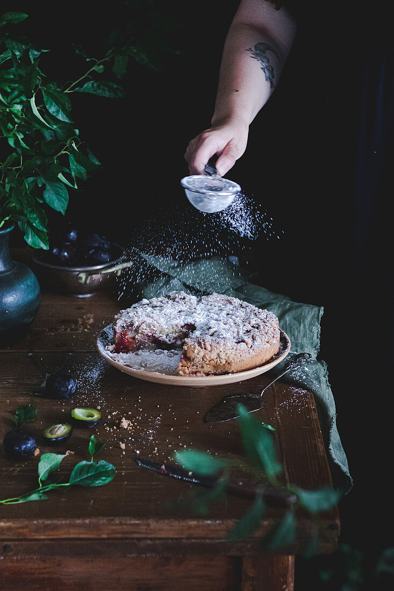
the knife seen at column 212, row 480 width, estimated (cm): 1.9
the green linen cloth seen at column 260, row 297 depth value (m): 1.357
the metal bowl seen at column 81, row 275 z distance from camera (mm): 1377
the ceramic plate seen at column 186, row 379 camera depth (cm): 102.6
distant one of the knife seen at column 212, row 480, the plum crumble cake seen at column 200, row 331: plum crumble cake
